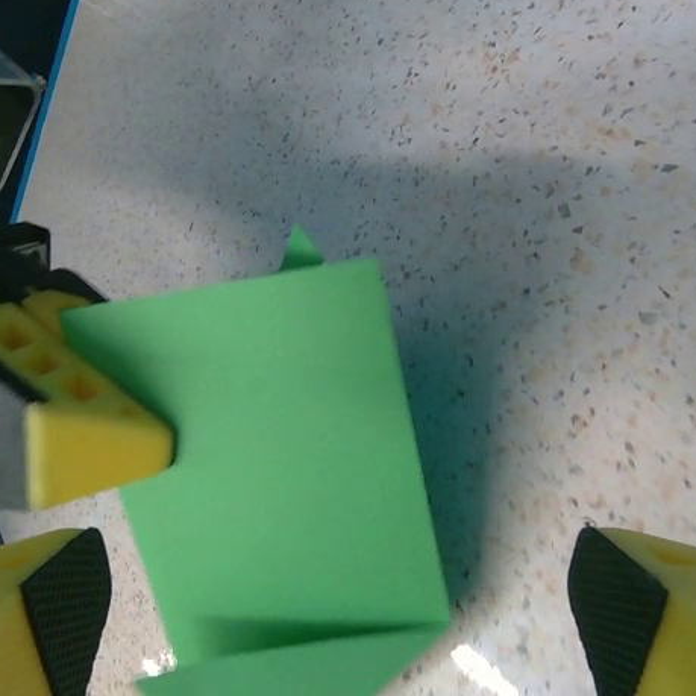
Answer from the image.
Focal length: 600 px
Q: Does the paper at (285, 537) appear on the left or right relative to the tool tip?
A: Left
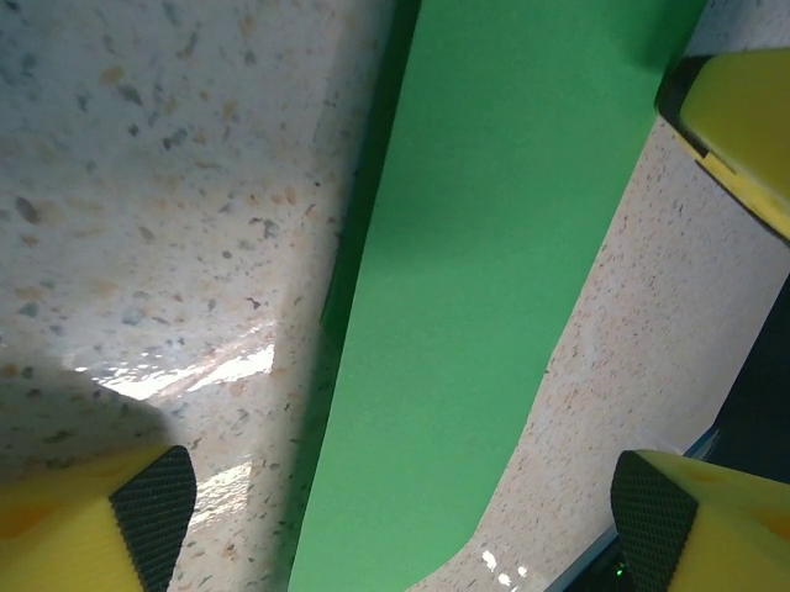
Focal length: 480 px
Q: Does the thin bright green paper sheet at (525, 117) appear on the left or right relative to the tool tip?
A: Right
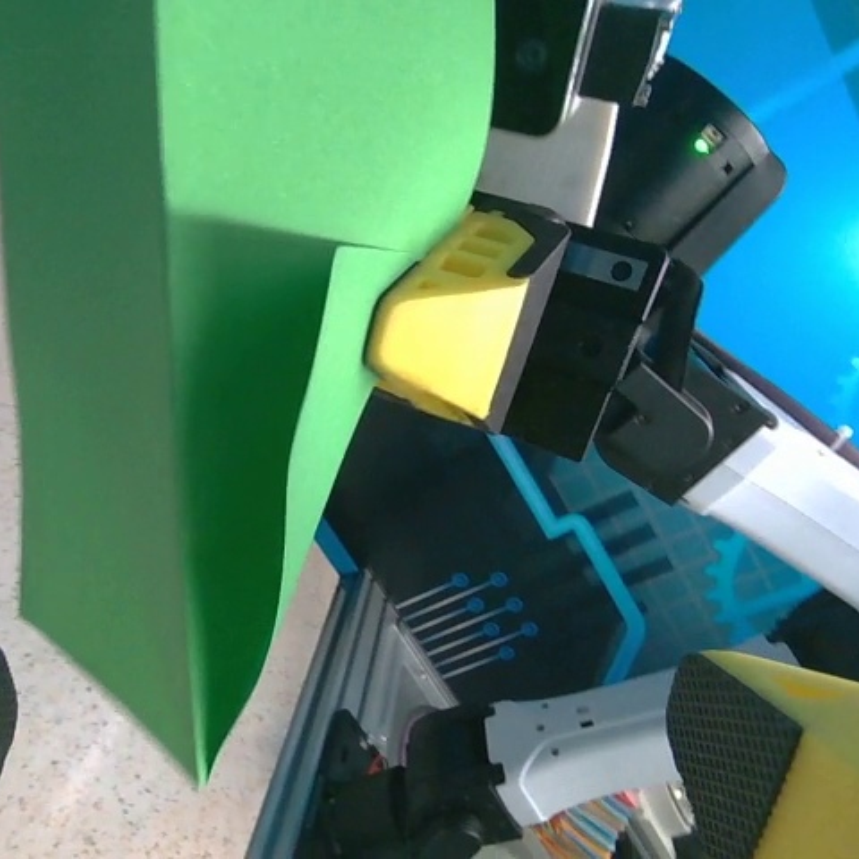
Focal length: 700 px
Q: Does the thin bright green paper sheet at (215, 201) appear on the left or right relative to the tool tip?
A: Left
